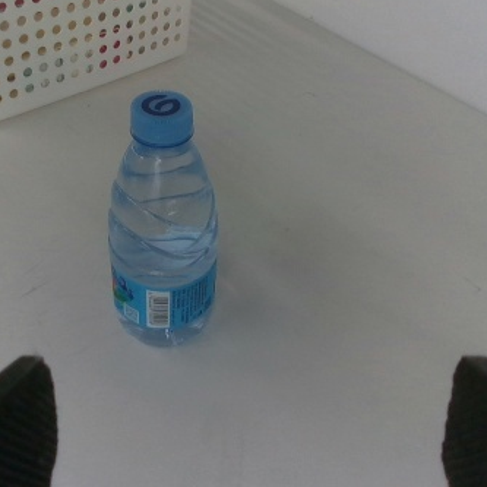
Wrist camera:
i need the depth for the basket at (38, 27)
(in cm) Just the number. 55
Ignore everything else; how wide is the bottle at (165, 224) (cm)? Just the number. 6
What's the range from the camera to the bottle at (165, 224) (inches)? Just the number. 14
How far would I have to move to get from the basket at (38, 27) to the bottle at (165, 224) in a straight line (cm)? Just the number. 29
